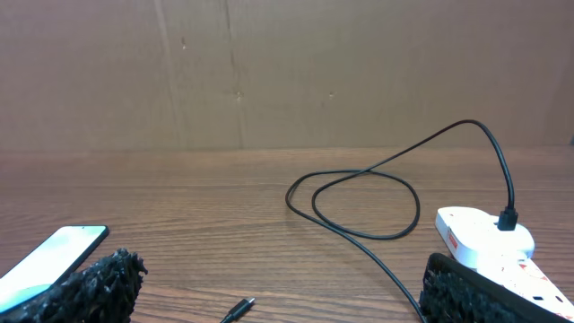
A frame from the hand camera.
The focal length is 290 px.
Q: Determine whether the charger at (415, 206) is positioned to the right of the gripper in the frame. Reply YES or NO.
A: YES
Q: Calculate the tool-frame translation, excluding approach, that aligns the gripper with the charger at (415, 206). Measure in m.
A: Shift 0.186 m right and 0.163 m down.
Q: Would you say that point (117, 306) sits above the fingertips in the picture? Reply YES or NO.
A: NO.
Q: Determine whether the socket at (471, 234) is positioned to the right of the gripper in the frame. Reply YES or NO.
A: YES
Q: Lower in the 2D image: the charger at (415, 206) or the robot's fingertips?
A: In the 2D image, the robot's fingertips appear lower than the charger at (415, 206).
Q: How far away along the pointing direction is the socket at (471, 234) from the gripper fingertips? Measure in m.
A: 0.159 m along the approach axis.
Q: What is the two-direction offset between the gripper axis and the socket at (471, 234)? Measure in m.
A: It's 0.183 m right and 0.114 m down in the gripper's frame.
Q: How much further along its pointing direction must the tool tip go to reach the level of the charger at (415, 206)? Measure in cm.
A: Roughly 28.2 cm.
